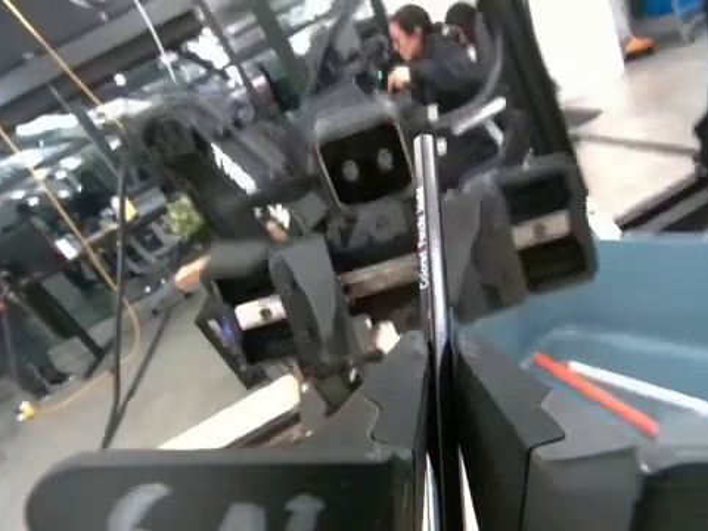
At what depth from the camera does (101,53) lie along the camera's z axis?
3.74 meters

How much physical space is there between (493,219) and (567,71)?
4435mm

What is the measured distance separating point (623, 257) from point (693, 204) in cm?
25.8

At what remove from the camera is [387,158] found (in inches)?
9.67

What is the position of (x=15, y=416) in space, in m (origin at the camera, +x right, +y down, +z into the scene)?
(-2.919, 1.312, 4.333)

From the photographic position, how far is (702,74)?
132.14 inches

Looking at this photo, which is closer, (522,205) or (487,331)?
(522,205)

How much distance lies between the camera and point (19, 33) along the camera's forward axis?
365.7cm

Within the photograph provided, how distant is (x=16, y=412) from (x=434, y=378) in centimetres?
533.8

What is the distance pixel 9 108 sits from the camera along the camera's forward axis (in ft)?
12.41

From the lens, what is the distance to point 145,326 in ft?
14.95

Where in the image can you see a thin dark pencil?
[427, 252]

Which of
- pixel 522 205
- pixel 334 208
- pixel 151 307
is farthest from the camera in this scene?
pixel 151 307

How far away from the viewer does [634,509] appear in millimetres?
34

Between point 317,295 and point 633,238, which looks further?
point 633,238

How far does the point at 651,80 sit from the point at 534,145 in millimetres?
4211

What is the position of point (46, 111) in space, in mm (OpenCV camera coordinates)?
(-2331, -1173, 3814)

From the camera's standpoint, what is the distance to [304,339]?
0.738ft
